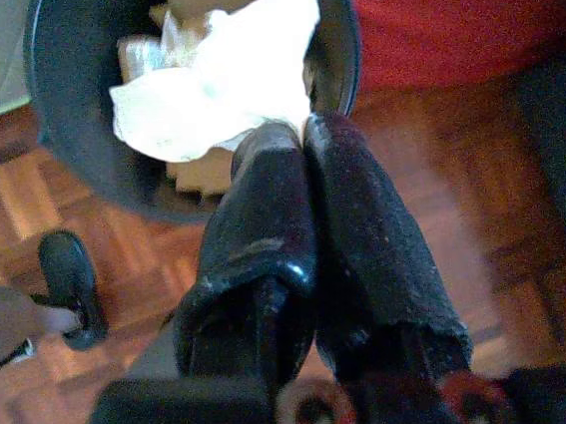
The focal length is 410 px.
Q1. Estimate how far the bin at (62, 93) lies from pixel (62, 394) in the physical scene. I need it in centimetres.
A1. Roughly 54.7 cm

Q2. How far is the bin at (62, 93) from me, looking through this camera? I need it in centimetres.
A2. Roughly 37.4 cm

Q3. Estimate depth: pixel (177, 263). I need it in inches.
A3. Roughly 25.9 in

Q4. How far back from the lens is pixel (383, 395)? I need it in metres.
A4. Roughly 0.055 m

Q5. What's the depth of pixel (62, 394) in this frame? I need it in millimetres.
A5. Roughly 690 mm

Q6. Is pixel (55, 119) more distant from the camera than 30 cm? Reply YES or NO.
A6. YES

